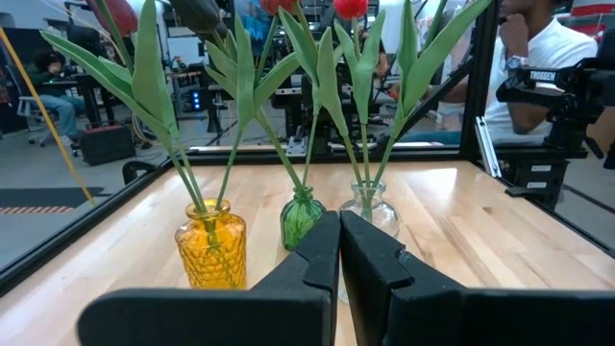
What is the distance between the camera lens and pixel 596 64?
571 millimetres

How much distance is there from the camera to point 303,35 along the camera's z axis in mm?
255

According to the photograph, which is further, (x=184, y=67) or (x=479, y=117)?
(x=184, y=67)

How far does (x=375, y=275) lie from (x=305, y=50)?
230mm

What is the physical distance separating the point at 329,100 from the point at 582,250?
40.1 cm

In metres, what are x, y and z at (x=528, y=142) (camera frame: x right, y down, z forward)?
(0.571, -0.087, 0.804)

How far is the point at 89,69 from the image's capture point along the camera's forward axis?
0.697 feet

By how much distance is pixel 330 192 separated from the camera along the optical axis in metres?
0.61

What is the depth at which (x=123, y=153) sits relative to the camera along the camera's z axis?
3798 mm

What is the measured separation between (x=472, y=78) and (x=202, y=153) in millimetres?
682

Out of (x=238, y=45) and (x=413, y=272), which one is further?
(x=238, y=45)

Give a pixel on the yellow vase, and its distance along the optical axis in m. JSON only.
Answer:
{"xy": [210, 243], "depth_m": 0.316}

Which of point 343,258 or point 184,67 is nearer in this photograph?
point 343,258

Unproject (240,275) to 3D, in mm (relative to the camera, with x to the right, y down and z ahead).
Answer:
(-77, 111, 348)

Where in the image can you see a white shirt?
(565, 48)

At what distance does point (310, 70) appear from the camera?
0.26m

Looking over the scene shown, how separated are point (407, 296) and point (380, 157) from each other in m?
0.73

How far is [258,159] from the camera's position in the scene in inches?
30.48

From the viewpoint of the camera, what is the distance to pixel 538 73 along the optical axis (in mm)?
627
